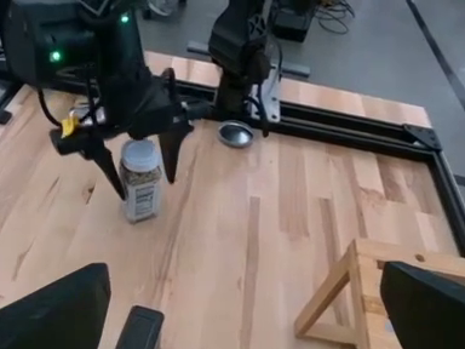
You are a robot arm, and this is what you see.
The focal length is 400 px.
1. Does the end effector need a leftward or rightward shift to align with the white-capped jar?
left
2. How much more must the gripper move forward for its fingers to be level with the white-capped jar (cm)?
34.6
